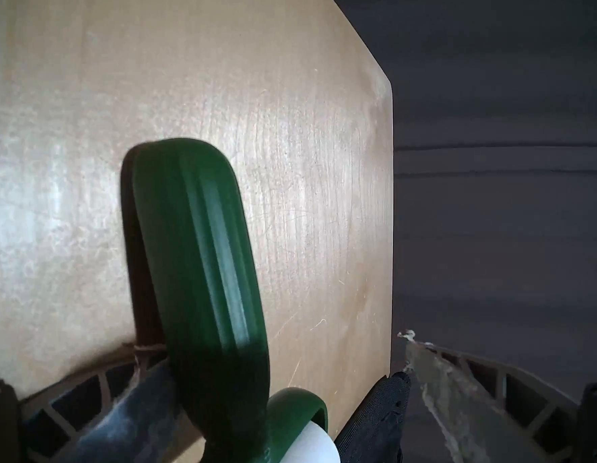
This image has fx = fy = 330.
Prompt: How far is pixel x=158, y=144 from me, looking through this camera? Roughly is fine.
Response: Approximately 0.09 m.

Prompt: Pixel x=173, y=125 vs pixel x=0, y=338: is the first one nearer the camera? True or false?
Response: False.

Prompt: Distance from camera to pixel x=349, y=136: does it exceed 0.5 m? True or false?
Response: False.

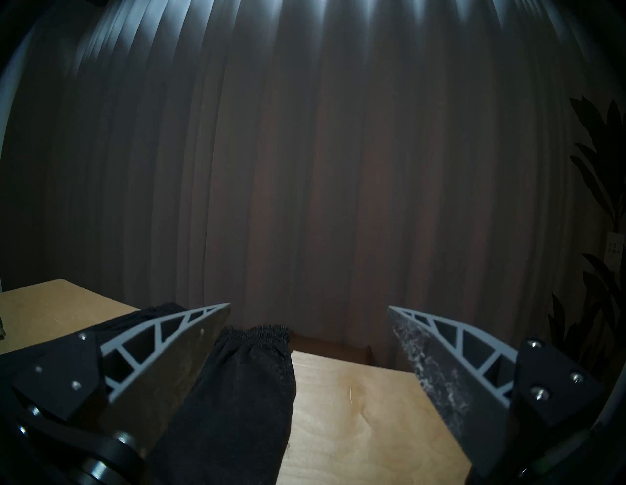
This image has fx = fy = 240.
Prompt: How far is pixel x=226, y=142 from me, looking through this camera? Roughly is fine.
Response: Approximately 1.09 m.

Prompt: Pixel x=185, y=303 vs pixel x=381, y=343: is the first one nearer the camera? True or false?
Response: False.

Prompt: Distance from camera to pixel x=281, y=57: does it exceed 2.3 m? True or false?
Response: False.

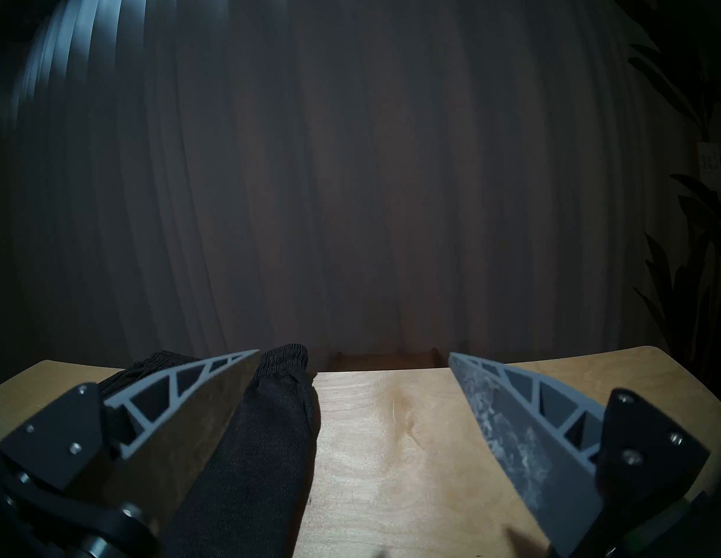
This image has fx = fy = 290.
Prompt: How far is pixel x=139, y=258 from me, looking through this camera? Roughly is fine.
Response: Approximately 1.12 m.

Prompt: Pixel x=157, y=479 vs pixel x=557, y=134: is the first one nearer the camera? True or false?
Response: True.

Prompt: Distance from camera to pixel x=145, y=47: does it exceed 0.4 m? True or false?
Response: True.

